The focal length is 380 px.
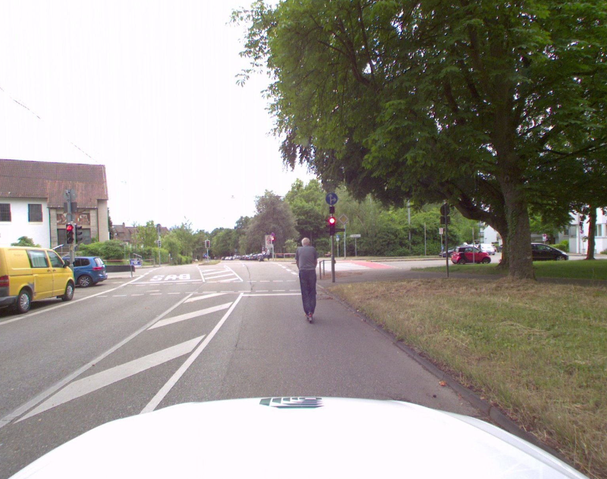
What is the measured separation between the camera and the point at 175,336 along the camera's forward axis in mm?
7014

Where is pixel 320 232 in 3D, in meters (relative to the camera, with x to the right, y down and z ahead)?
(2.86, -1.22, 70.48)

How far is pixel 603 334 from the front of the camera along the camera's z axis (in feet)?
16.3

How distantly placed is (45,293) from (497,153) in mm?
14338

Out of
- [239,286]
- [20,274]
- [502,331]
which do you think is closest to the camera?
[502,331]

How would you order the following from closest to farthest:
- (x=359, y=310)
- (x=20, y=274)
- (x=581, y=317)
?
(x=581, y=317), (x=359, y=310), (x=20, y=274)

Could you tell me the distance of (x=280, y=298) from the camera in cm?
1280

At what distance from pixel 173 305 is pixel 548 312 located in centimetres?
940

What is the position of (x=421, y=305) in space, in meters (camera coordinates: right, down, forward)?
(2.43, 1.38, 8.08)

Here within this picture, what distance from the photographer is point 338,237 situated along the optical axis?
163ft

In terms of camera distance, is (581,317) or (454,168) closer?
(581,317)

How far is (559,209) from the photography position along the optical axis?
21792 mm

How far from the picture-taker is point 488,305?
24.1 feet

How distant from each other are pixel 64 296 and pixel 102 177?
4551cm

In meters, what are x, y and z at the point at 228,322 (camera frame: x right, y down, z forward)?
(-1.69, 1.84, 8.38)

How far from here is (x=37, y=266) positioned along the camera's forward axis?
38.4 feet

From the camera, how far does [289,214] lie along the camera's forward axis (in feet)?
191

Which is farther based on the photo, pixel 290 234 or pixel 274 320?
pixel 290 234

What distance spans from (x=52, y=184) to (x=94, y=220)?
303 inches

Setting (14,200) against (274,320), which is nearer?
(274,320)

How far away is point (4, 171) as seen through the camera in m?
47.5

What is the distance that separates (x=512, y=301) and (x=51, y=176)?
57.2 m

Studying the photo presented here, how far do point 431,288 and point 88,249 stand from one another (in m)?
41.0
